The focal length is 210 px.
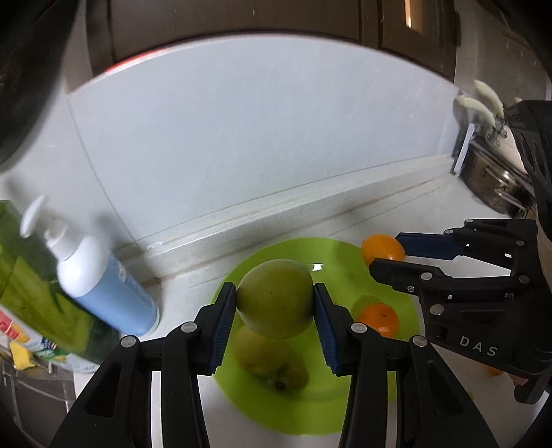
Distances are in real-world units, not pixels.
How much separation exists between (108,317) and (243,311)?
0.489 ft

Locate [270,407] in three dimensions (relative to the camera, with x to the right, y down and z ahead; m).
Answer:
(-0.003, 0.150, 0.138)

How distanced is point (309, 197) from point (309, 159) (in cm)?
5.4

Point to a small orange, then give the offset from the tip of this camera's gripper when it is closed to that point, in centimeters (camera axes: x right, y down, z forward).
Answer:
[378,319], offset (9.6, 4.3, 3.5)

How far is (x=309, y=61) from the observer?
0.523 feet

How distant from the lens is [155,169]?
177 mm

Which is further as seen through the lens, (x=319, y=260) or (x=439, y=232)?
(x=439, y=232)

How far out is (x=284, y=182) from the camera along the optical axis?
0.843 ft

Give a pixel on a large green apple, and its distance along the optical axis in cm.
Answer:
(275, 298), 10.0 cm

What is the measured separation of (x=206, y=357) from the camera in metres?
0.064

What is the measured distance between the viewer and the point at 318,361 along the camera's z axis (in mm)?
175

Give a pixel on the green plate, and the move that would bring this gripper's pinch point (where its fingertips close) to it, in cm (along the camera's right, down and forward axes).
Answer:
(407, 321), offset (14.3, 5.8, 4.9)

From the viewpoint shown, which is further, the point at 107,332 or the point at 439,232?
the point at 439,232

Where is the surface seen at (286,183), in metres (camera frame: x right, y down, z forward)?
(0.016, -0.063, 0.260)

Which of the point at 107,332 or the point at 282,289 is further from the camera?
the point at 107,332

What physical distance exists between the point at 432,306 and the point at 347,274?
16.2 centimetres

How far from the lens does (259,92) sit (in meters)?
0.169

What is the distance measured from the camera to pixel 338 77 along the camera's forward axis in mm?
181

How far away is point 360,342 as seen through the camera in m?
0.067

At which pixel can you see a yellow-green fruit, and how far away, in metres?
(255,355), 0.148 metres

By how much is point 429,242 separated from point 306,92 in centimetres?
18.4
